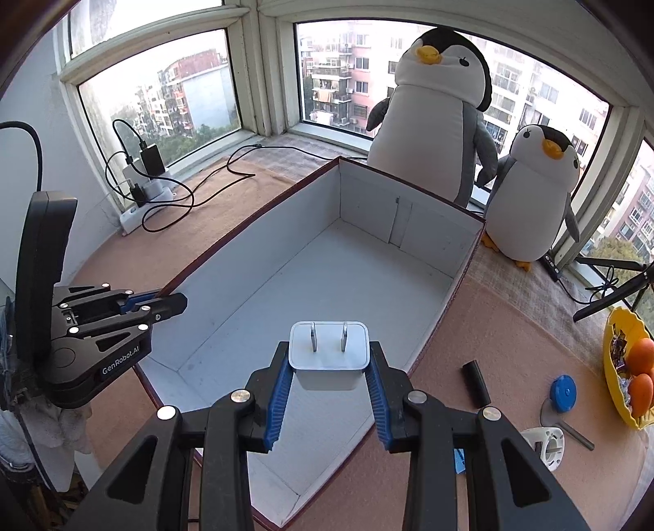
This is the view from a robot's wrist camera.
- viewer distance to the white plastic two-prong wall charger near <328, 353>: 11 cm.
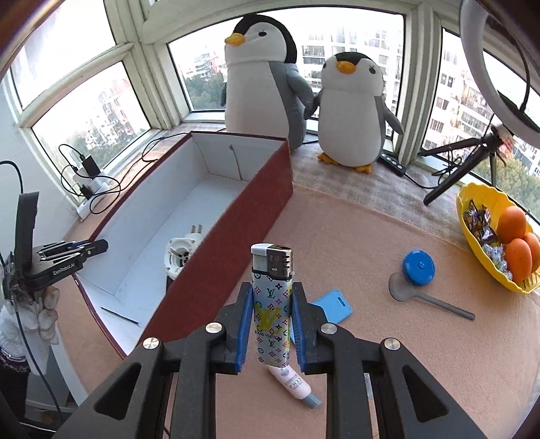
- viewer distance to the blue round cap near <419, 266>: 22 cm.
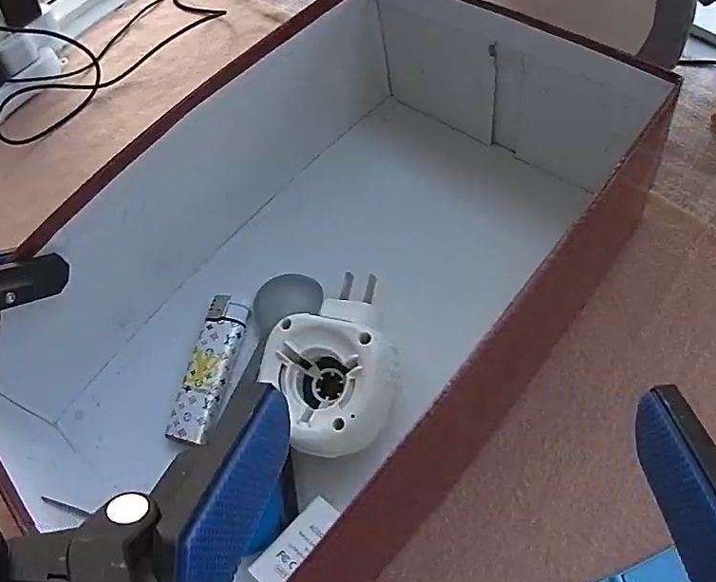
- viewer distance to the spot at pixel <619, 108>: 25 cm.
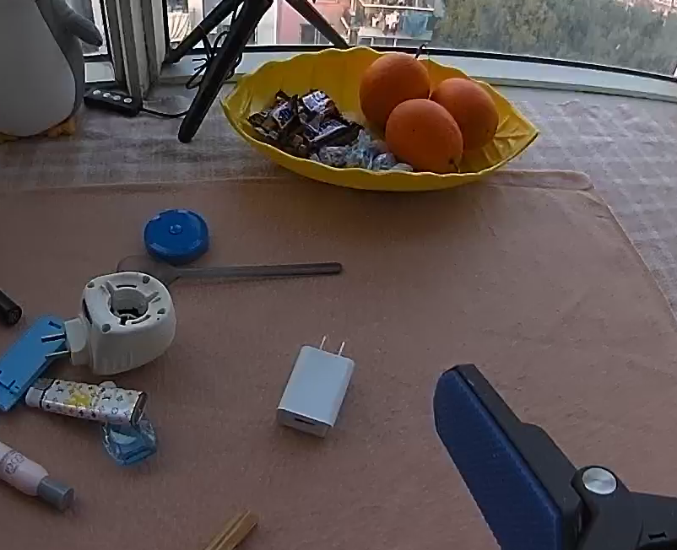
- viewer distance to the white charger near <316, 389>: 31 cm.
